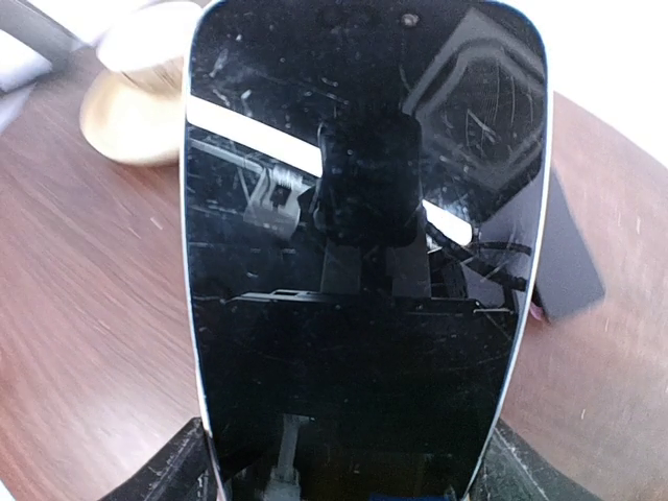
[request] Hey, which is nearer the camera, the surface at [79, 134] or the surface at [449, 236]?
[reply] The surface at [449, 236]
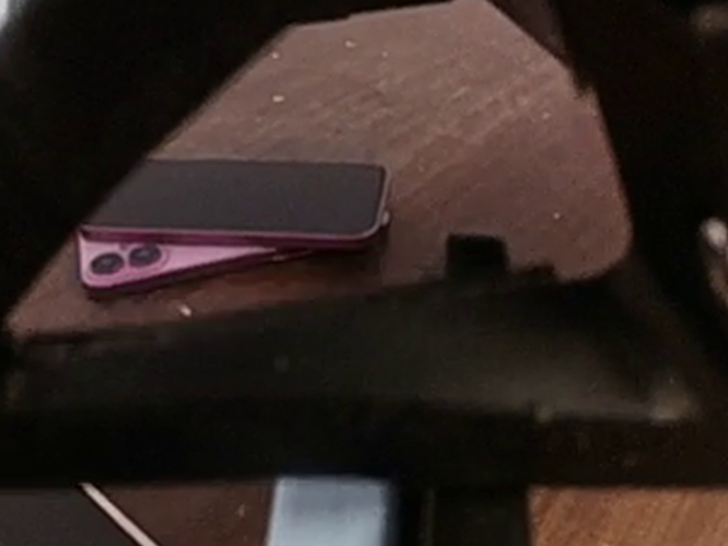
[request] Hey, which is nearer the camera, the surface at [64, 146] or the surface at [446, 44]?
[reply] The surface at [64, 146]
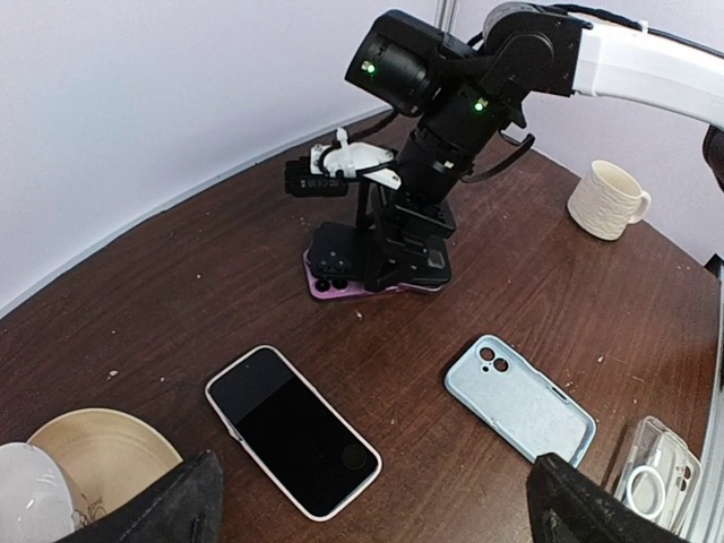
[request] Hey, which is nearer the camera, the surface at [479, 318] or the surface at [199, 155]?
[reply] The surface at [479, 318]
